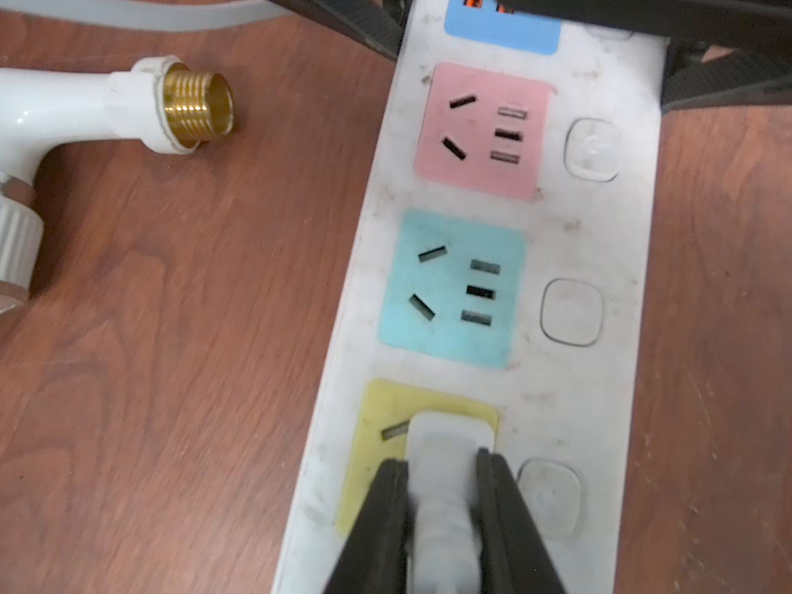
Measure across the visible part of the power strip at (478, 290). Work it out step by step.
Real span ≈ 7.6 cm
Opposite edges: (349, 262), (639, 327)
Apparent span = √((639 - 349)² + (327 - 262)²) = 297 px
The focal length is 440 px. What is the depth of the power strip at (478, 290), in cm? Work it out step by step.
Distance = focal length · real span / apparent span = 440 · 7.6 / 297 = 11.3 cm
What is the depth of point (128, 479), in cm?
13.0
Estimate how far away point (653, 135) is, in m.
0.123
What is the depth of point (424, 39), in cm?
12.6
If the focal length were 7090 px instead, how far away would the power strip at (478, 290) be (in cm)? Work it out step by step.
Distance = focal length · real span / apparent span = 7090 · 7.6 / 297 = 181.4 cm
